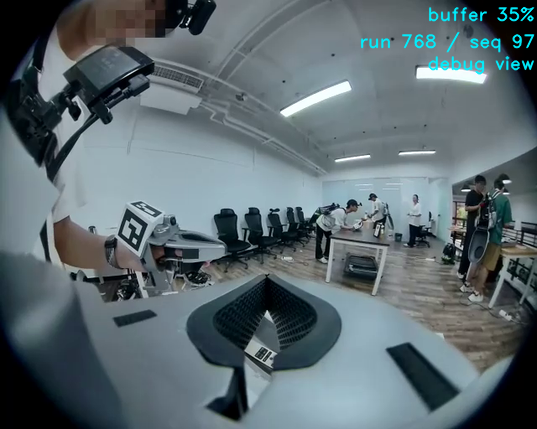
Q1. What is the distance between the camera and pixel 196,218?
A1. roughly 2.31 m

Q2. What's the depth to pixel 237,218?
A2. roughly 2.96 m

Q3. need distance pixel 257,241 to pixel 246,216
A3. roughly 0.65 m

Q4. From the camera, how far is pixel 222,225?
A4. roughly 2.57 m

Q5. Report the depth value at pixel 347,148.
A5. roughly 4.40 m

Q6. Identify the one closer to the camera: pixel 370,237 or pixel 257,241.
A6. pixel 370,237

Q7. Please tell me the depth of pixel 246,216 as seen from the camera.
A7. roughly 2.97 m

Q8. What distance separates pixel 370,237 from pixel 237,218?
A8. roughly 2.63 m

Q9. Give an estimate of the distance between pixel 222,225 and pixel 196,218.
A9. roughly 0.54 m

